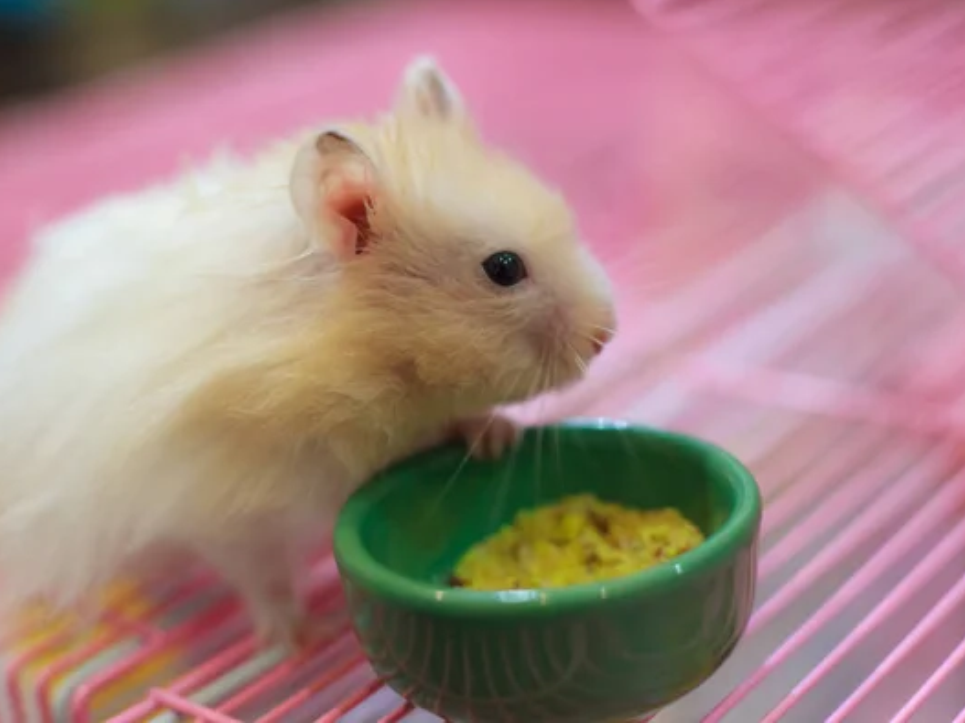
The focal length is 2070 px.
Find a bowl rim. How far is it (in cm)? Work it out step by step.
Pixel: (568, 595)
Opposite edges: (341, 577), (758, 518)
Span in the image = √((758 − 341)² + (577 − 518)²) = 421 px
Real span ≈ 7.0 cm
Distance = focal length × real span / span in the image = 2070 × 7.0 / 421 = 34.4 cm
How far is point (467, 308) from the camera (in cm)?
37.9
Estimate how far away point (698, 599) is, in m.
0.342
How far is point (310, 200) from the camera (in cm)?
37.8
